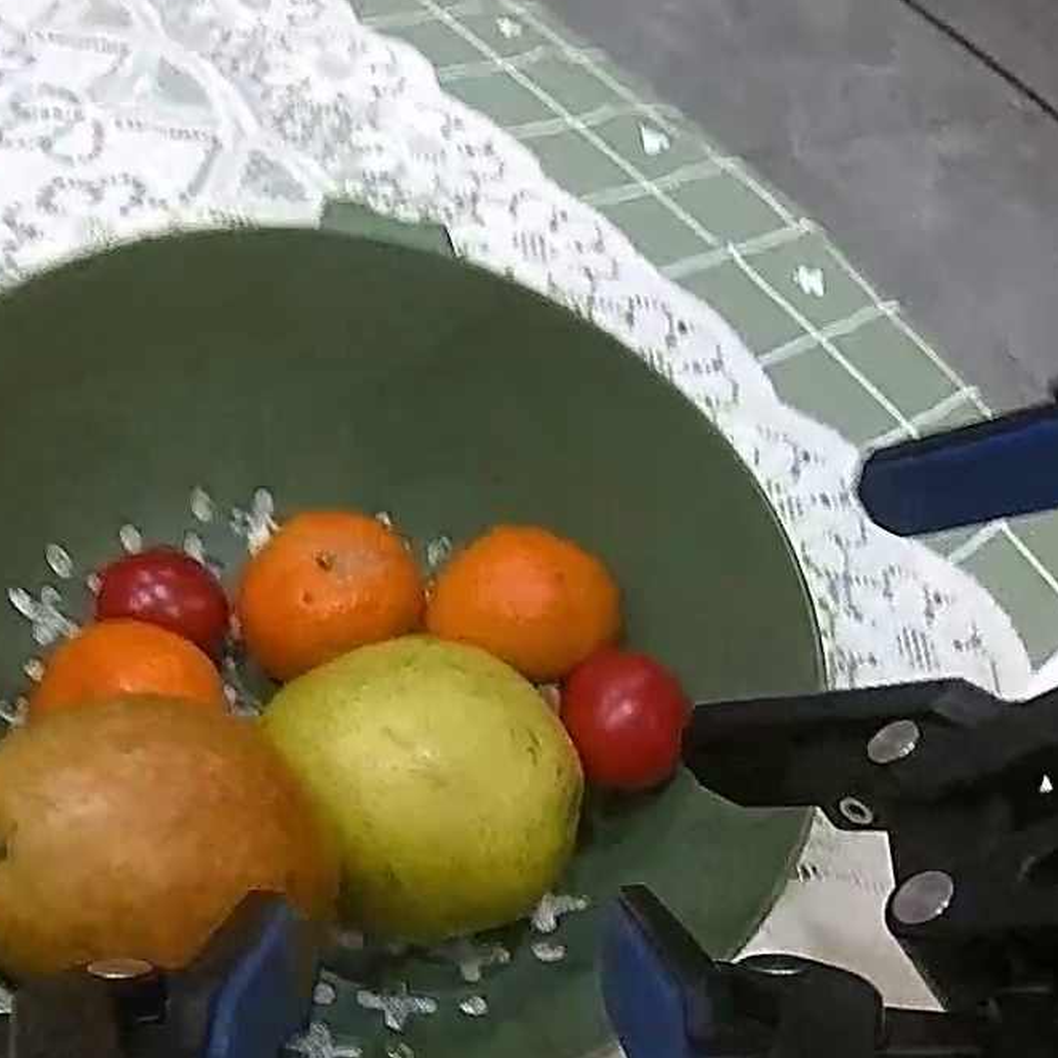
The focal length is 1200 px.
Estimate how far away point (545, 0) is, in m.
1.48
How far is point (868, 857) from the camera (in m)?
0.31
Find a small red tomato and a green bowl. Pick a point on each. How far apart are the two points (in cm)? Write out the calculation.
Small red tomato: pixel (620, 700), depth ≈ 25.5 cm
Green bowl: pixel (123, 398), depth ≈ 27.6 cm
Gap in the image plane ≈ 13.5 cm
Depth gap = 27.6 - 25.5 = 2.1 cm
Straight-line distance = sqrt(gap in the image plane^2 + depth gap^2) = sqrt(13.5^2 + 2.1^2) = 13.7 cm
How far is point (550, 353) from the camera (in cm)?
27.8
